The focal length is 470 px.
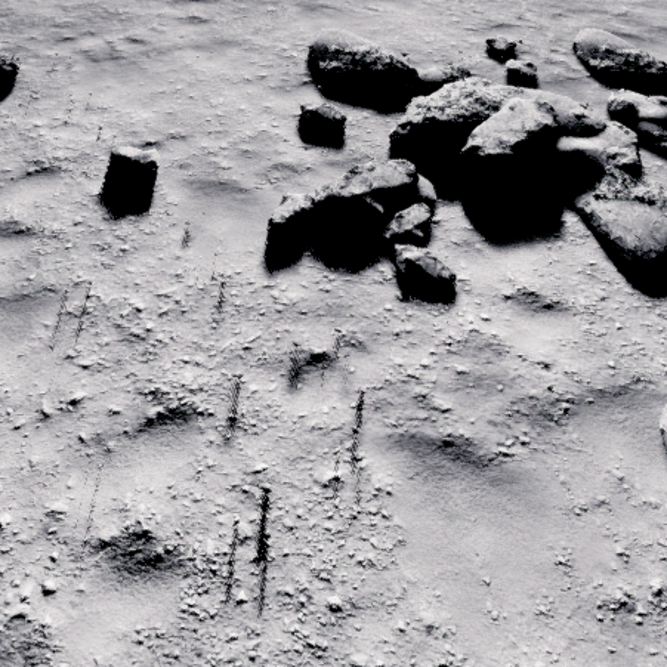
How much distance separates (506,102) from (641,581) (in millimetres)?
5791

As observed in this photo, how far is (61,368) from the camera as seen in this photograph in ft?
14.4

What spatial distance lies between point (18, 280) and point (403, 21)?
818 centimetres

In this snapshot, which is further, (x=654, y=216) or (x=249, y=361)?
(x=654, y=216)

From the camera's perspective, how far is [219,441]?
403 centimetres

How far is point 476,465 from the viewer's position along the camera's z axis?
3.95 m

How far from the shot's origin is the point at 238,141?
638 centimetres

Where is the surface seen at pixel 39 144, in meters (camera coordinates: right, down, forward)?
(-4.12, -2.66, 6.39)

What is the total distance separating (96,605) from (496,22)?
10.8 m

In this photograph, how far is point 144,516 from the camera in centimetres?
368

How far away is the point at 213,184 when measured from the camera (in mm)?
5879

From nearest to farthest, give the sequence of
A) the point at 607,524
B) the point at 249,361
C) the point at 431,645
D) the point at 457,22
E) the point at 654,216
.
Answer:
the point at 431,645
the point at 607,524
the point at 249,361
the point at 654,216
the point at 457,22

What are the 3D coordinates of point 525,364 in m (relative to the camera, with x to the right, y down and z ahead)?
(1.80, 0.28, 4.50)

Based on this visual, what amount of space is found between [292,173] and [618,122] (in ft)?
16.8

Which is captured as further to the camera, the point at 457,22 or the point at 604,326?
the point at 457,22

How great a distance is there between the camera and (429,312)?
4.81 meters

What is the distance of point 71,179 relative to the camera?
232 inches

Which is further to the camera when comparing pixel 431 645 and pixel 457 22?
pixel 457 22

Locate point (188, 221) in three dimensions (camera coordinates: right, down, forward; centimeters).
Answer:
(-168, -131, 536)

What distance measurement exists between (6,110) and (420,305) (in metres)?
7.06

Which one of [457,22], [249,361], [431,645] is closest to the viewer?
[431,645]

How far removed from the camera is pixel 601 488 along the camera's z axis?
3.90m

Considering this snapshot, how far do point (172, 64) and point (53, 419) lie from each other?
6321 millimetres
